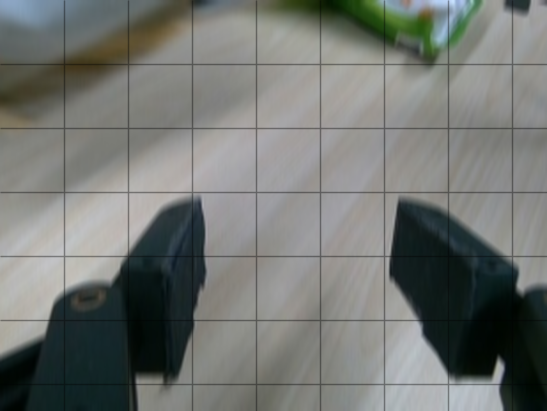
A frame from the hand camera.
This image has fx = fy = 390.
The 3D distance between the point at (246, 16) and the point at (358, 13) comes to 0.090 metres.
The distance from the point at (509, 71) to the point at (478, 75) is 0.027 metres.
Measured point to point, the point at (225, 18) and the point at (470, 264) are 0.301 metres apart.
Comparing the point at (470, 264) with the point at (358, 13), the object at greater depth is the point at (358, 13).
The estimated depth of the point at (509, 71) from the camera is 0.290 metres.
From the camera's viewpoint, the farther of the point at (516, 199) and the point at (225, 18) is the point at (225, 18).
